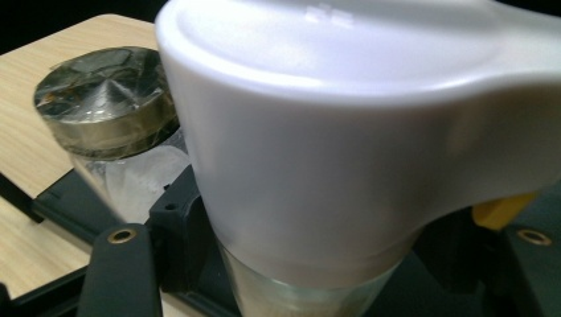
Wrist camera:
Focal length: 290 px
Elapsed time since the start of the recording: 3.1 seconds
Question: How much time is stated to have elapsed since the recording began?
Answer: 3.1 seconds

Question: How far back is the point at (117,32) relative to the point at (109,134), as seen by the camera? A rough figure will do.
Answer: 27 centimetres

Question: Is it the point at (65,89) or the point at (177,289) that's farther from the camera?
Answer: the point at (65,89)

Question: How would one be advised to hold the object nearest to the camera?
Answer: Grip it securely and keep it upright.

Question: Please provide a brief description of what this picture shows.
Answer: A large white plastic piece with a handle-like extension sits atop a clear container between black gripper parts, with a metal-topped transparent container behind it and a light wooden surface at the left.

